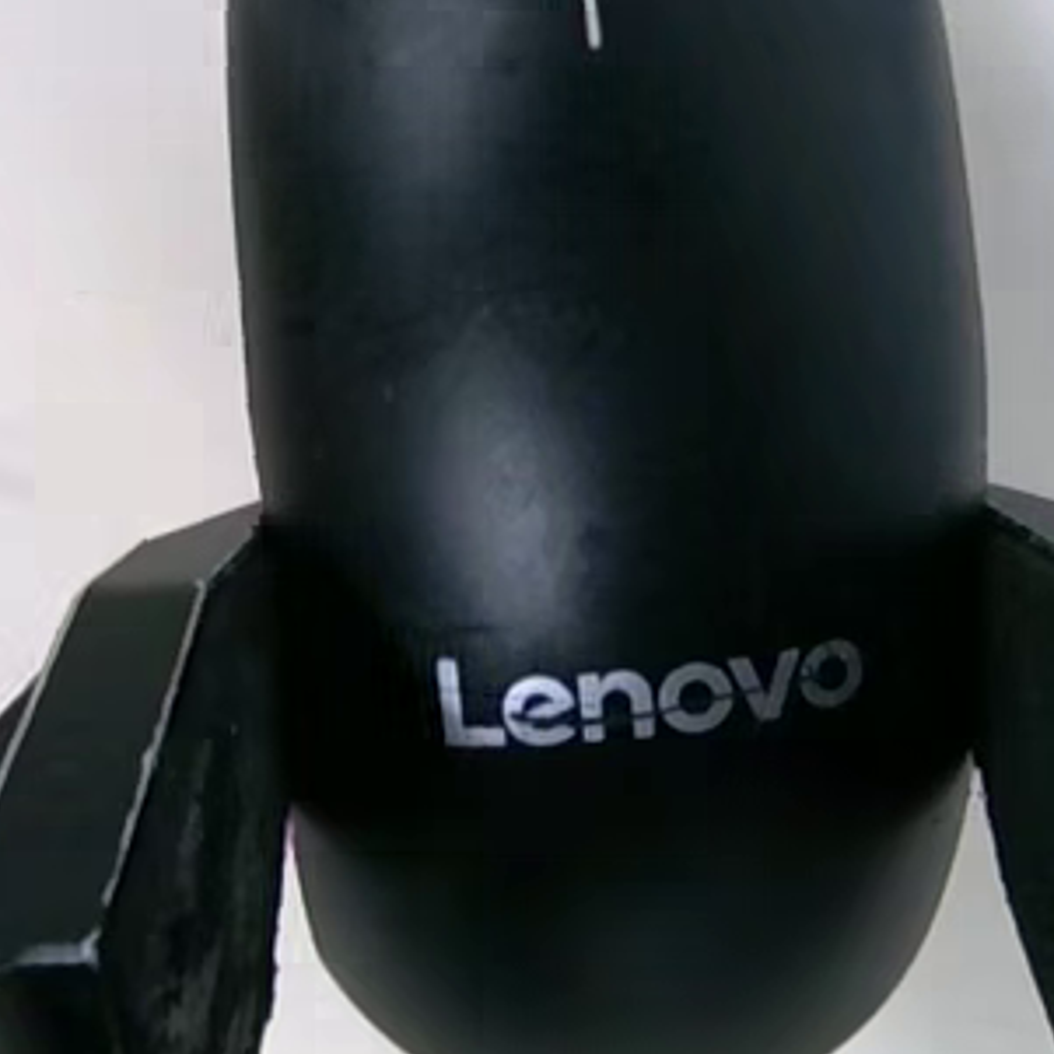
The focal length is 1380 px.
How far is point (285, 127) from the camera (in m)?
0.093
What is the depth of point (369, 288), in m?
0.087
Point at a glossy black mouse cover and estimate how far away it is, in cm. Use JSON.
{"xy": [611, 309], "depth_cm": 8.3}
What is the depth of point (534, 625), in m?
0.081
